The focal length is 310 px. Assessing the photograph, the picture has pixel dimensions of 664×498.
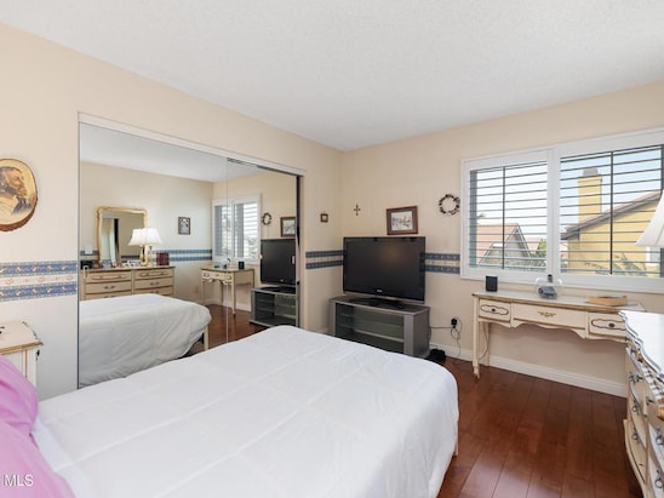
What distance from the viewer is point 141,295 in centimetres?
263

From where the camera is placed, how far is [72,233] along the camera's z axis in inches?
82.6

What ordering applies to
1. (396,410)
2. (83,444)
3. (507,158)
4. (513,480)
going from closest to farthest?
1. (83,444)
2. (396,410)
3. (513,480)
4. (507,158)

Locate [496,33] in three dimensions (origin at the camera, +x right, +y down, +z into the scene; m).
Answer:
(0.98, -1.29, 1.86)

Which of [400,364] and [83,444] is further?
[400,364]

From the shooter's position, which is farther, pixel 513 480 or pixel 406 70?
pixel 406 70

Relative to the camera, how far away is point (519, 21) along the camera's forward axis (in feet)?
5.77

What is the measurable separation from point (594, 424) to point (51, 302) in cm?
378

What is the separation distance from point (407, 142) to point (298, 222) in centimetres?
165

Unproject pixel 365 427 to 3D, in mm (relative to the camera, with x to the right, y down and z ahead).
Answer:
(126, 669, 1194)

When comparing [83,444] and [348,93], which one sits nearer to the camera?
[83,444]

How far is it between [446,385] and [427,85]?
2.21 meters

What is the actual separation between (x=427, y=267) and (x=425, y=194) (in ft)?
2.81

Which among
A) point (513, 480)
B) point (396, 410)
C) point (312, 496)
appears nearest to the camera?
point (312, 496)

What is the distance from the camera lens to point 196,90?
8.51ft

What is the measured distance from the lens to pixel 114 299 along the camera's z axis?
2.42 metres

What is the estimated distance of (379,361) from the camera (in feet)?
5.95

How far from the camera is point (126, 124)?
2.30 metres

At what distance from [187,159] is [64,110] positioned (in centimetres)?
89

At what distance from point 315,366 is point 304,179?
2.60 m

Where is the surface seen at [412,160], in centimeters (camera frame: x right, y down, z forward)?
(98, -107, 378)

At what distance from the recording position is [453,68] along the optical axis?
2243mm

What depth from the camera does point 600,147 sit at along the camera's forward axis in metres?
2.68
